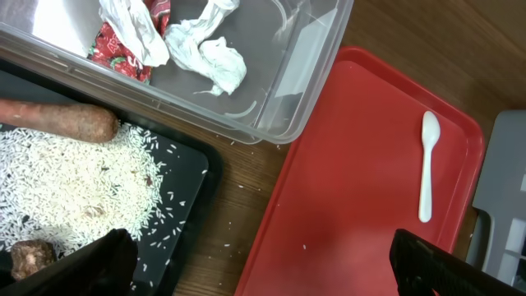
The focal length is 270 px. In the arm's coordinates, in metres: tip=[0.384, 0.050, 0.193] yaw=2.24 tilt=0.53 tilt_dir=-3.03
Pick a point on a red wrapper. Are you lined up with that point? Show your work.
Red wrapper: pixel (115, 49)
Where the gripper would land: (207, 177)
Error right in the image ≈ -0.087 m
Error up in the image ≈ 0.122 m
Image right, in the arm's axes = (cos(yaw), sin(yaw)) = (cos(2.24), sin(2.24)) = (-0.620, 0.784)
Image up, in the arm's axes = (-sin(yaw), cos(yaw)) = (-0.784, -0.620)
Move = error right × image right + error up × image up = -0.087 × (-0.620, 0.784) + 0.122 × (-0.784, -0.620) = (-0.042, -0.144) m
Goal = tip + move = (0.384, 0.050) + (-0.042, -0.144) = (0.342, -0.094) m
Length of the move = √((-0.042)² + (-0.144)²) = 0.150 m
Lined up (within 0.02 m)? 0.150 ≥ 0.02, so no
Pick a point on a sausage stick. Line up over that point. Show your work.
Sausage stick: pixel (57, 123)
Where the gripper would land: (207, 177)
Error right in the image ≈ -0.129 m
Error up in the image ≈ 0.052 m
Image right, in the arm's axes = (cos(yaw), sin(yaw)) = (cos(2.24), sin(2.24)) = (-0.620, 0.784)
Image up, in the arm's axes = (-sin(yaw), cos(yaw)) = (-0.784, -0.620)
Move = error right × image right + error up × image up = -0.129 × (-0.620, 0.784) + 0.052 × (-0.784, -0.620) = (0.039, -0.133) m
Goal = tip + move = (0.384, 0.050) + (0.039, -0.133) = (0.423, -0.083) m
Length of the move = √(0.039² + (-0.133)²) = 0.139 m
Already lined up (within 0.02 m)? 0.139 ≥ 0.02, so no
